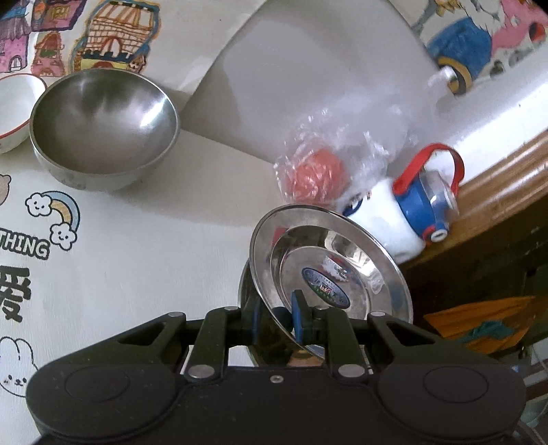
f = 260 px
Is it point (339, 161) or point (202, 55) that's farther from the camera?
Point (339, 161).

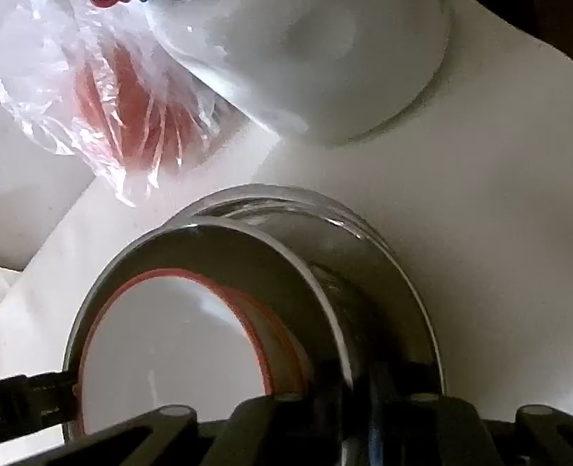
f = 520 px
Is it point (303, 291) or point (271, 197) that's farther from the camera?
Point (271, 197).

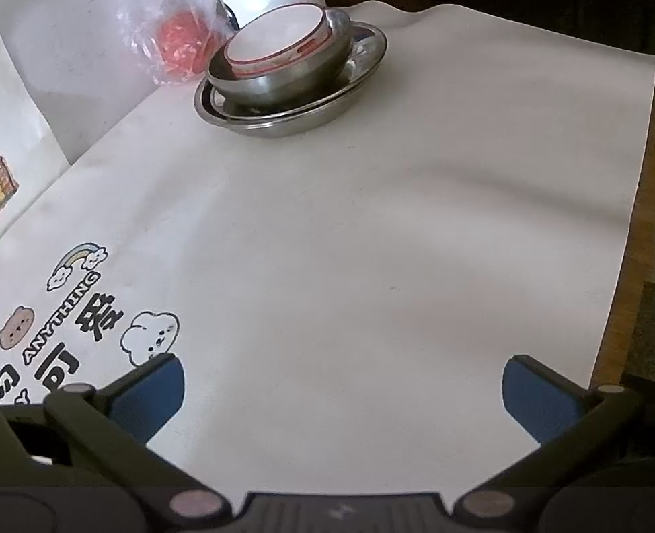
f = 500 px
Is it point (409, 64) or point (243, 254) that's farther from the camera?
Point (409, 64).

